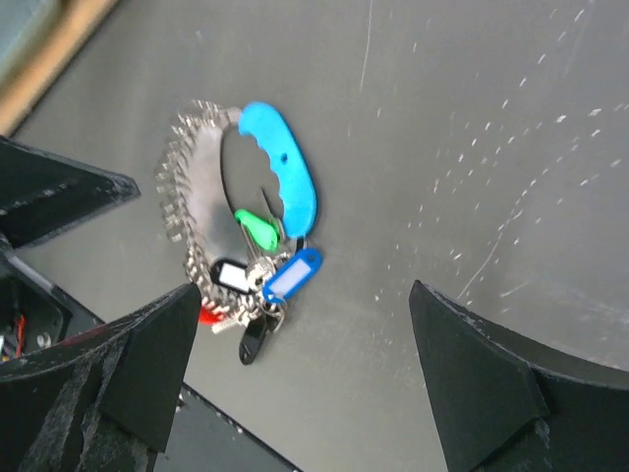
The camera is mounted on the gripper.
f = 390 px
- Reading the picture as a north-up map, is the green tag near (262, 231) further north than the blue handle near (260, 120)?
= no
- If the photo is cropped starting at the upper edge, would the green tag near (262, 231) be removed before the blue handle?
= no
